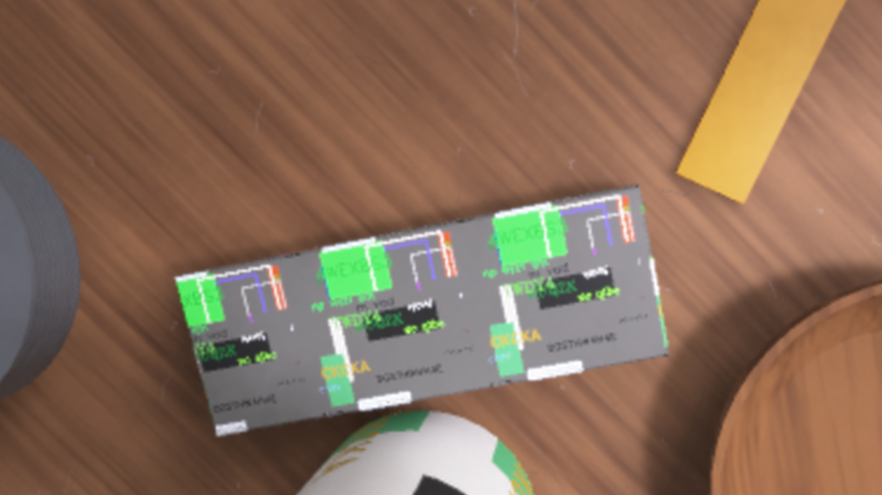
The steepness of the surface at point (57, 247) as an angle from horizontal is 90 deg.
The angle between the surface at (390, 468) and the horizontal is 90 deg.
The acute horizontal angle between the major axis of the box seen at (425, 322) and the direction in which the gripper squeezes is 10 deg.
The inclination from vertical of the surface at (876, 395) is 90 deg.
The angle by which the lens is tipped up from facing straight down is 11 deg.
